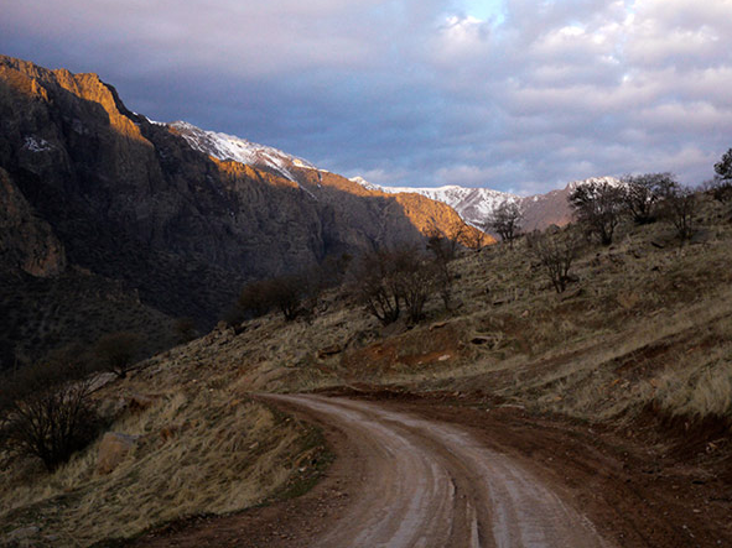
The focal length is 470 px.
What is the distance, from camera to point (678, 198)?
38.7 m

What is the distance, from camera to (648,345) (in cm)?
1395

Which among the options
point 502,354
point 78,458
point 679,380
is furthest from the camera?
point 502,354

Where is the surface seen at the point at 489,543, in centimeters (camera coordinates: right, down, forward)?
(135, 293, 494)

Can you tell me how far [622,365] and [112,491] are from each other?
1482 centimetres

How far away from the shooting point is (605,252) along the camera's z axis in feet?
118

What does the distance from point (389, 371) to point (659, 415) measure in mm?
17747

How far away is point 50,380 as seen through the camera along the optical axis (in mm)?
23475

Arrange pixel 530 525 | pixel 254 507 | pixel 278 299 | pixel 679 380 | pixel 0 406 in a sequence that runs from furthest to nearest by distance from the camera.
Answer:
pixel 278 299 > pixel 0 406 > pixel 679 380 > pixel 254 507 > pixel 530 525

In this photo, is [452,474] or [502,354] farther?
[502,354]

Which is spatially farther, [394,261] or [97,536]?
[394,261]

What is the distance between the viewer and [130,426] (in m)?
20.1

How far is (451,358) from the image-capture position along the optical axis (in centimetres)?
2470

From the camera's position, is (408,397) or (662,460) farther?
(408,397)

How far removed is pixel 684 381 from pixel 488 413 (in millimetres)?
5379

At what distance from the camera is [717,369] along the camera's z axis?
940 cm

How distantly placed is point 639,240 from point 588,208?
8.71 meters

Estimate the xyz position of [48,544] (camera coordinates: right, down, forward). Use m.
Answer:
(-4.73, 4.06, 7.13)

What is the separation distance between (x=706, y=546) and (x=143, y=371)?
52494 millimetres

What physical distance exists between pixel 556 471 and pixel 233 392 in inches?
778

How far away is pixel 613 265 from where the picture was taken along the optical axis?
31.2 metres

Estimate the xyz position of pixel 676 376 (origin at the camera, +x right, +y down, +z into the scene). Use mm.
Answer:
(7201, 2388, 10429)

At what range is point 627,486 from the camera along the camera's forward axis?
6617mm
